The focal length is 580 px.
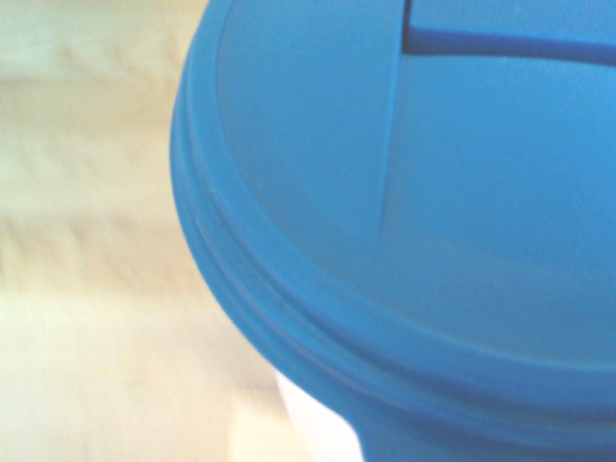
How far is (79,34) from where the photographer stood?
1.355ft

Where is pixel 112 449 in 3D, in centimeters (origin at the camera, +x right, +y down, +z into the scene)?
(-10.4, 11.9, 31.2)

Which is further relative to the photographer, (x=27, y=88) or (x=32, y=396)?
(x=27, y=88)

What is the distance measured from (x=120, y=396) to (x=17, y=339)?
0.230 ft

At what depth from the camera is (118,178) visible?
14.69 inches

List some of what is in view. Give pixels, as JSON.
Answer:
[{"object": "blue lid", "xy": [433, 221]}]

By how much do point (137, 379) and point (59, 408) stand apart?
0.142ft

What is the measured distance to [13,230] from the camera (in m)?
0.36

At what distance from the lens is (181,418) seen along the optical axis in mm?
317

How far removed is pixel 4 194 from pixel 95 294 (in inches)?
3.63

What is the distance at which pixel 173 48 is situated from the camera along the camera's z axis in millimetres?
407

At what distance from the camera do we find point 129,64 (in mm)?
403

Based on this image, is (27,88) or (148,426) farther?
(27,88)

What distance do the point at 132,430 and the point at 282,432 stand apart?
0.264 feet

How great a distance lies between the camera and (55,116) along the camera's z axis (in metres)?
0.39

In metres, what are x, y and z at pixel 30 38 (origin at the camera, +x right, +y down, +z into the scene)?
(-0.195, -0.132, 0.413)

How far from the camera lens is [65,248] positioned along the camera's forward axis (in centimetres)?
35.6
